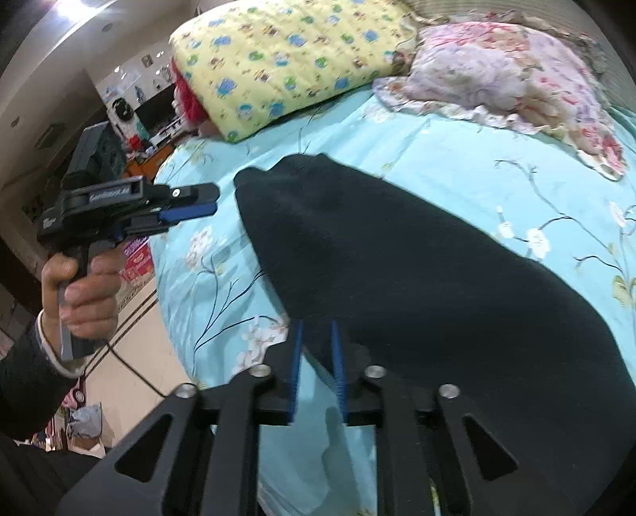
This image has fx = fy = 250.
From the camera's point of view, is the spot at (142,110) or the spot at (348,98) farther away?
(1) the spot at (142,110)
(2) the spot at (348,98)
(1)
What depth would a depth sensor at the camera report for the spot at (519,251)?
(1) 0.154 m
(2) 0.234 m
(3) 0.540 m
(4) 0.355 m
(1)
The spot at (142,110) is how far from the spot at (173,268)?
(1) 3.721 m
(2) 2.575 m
(2)
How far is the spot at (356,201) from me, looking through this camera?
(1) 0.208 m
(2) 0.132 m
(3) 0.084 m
(1)
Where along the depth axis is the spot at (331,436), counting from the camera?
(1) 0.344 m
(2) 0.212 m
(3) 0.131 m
(3)
